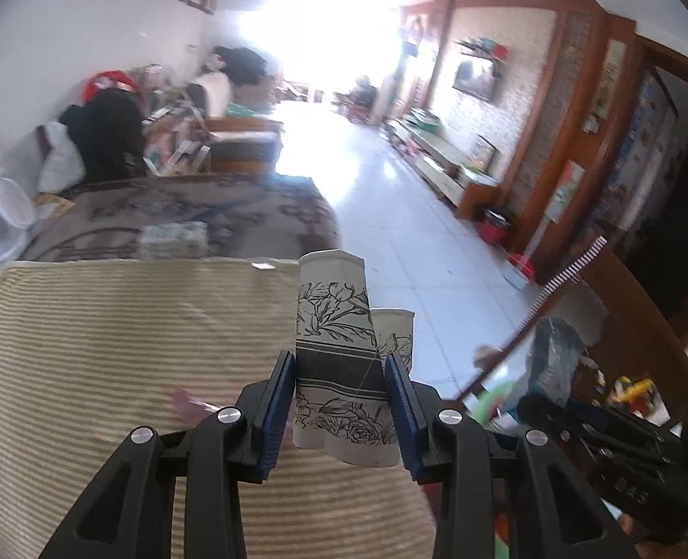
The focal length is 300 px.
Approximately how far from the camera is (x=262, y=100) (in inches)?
106.26

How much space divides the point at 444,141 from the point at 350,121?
203.6 cm

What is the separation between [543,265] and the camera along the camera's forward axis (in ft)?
6.109

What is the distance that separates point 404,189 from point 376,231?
0.901 meters

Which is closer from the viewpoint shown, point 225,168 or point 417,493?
point 417,493

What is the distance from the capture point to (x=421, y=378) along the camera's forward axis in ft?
3.950

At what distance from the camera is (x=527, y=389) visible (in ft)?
0.454

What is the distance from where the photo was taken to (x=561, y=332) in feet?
0.463

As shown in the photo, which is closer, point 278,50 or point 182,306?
point 182,306

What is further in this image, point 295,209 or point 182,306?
point 295,209

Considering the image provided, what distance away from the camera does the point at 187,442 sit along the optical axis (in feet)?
0.212

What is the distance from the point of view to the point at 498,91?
83.65 inches

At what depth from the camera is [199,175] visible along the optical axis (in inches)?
25.60

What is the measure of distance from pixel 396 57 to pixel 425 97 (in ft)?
4.031

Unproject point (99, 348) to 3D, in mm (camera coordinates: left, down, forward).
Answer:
(314, 86, 278)

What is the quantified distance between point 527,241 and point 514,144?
87.7cm

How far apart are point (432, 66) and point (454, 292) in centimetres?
320.7

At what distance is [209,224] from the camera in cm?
50.7

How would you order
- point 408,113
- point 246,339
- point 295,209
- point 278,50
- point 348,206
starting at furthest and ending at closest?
1. point 408,113
2. point 278,50
3. point 348,206
4. point 295,209
5. point 246,339

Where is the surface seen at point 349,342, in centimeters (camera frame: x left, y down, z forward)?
(-0.2, 2.2, 10.4)

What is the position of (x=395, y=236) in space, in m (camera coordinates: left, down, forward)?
(-0.354, -0.294, 2.002)

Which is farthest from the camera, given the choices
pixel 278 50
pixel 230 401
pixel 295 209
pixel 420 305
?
pixel 278 50

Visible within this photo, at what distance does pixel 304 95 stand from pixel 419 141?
9.360 ft
